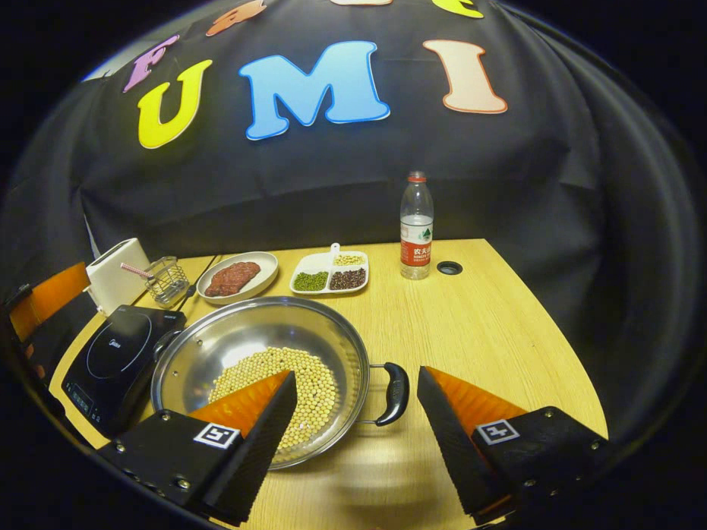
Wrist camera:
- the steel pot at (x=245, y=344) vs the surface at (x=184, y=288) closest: steel pot at (x=245, y=344)
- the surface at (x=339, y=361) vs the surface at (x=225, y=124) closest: surface at (x=339, y=361)
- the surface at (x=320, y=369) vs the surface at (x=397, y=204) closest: surface at (x=320, y=369)
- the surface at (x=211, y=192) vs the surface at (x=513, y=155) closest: surface at (x=513, y=155)
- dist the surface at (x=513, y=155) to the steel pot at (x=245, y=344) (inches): 27.9
